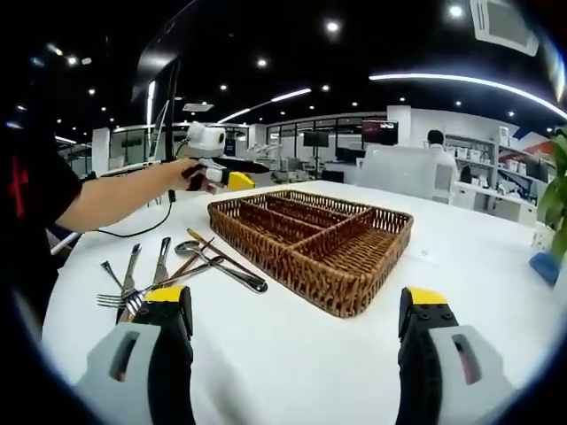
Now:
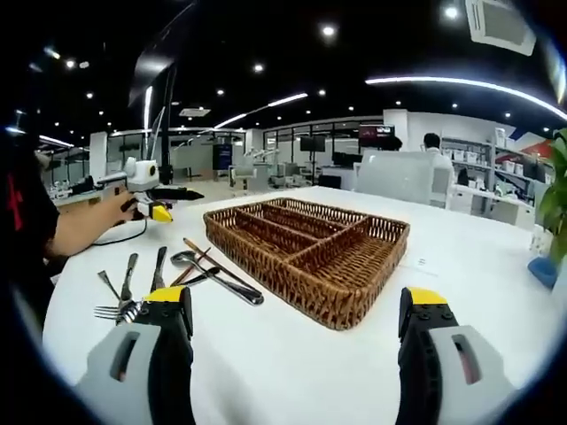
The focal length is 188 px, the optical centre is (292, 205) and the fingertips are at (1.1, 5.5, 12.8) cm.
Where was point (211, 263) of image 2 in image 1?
[215, 252]
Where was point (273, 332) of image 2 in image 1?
[276, 319]
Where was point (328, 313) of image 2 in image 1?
[332, 300]
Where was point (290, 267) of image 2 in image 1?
[294, 253]
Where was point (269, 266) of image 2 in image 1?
[274, 253]
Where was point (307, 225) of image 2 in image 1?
[311, 216]
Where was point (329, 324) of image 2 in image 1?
[333, 311]
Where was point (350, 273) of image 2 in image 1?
[354, 262]
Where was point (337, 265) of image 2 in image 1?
[341, 254]
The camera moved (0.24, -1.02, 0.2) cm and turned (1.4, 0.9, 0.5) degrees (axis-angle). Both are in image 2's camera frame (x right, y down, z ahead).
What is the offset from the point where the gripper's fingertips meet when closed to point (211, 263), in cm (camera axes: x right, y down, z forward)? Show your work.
In image 1: (215, 252)
Lens distortion: small
Without the rotation = (215, 252) rotated by (-1.4, -0.9, -0.5) degrees = (211, 258)
Shift in y = 258 − 263 = -5 px, too small to triangulate
Estimated depth ≈ 27.8 cm
Right of the camera ≈ -13.5 cm
Down from the camera ≈ 9.4 cm
Offset = (right, down, depth) − fingertips = (-13.5, 9.4, 27.8) − (1.1, 5.5, 12.8) = (-14.6, 3.9, 15.0) cm
Between the fingers? no
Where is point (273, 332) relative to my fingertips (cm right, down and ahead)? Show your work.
In image 1: (276, 319)
Lens distortion: too large to triangulate
Estimated depth ≈ 15.6 cm
Right of the camera ≈ -2.0 cm
Down from the camera ≈ 12.7 cm
Offset = (right, down, depth) − fingertips = (-2.0, 12.7, 15.6) − (1.1, 5.5, 12.8) = (-3.1, 7.2, 2.8) cm
Between the fingers? no
